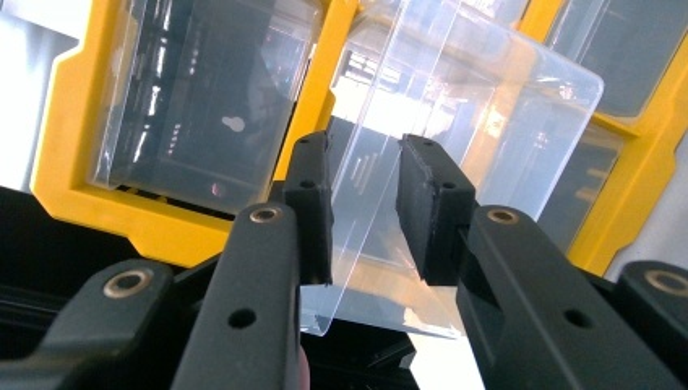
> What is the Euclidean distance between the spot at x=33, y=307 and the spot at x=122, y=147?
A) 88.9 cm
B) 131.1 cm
B
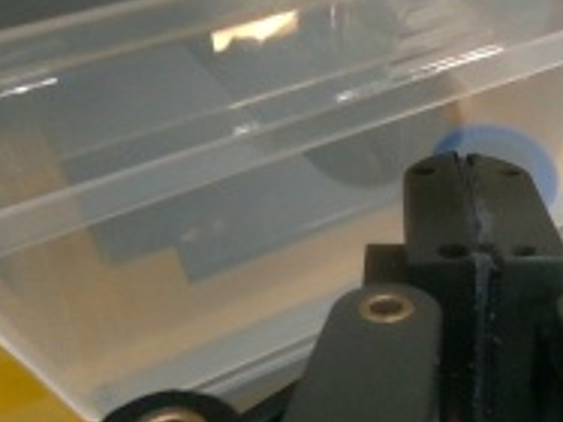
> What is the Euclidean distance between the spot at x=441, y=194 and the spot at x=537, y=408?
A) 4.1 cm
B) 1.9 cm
A
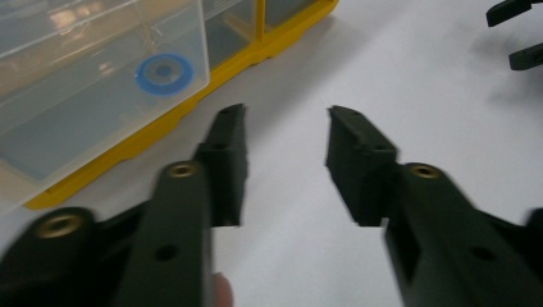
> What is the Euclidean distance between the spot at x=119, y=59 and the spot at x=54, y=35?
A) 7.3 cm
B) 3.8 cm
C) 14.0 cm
B
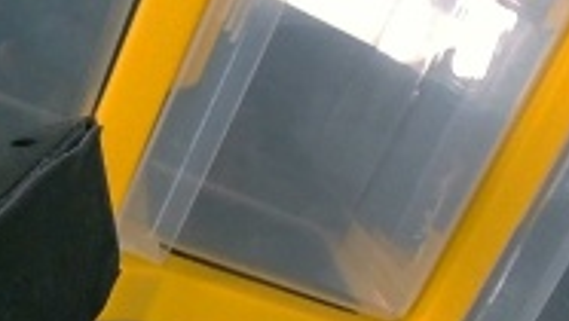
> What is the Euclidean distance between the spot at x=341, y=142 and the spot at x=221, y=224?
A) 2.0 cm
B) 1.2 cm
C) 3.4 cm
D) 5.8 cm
C
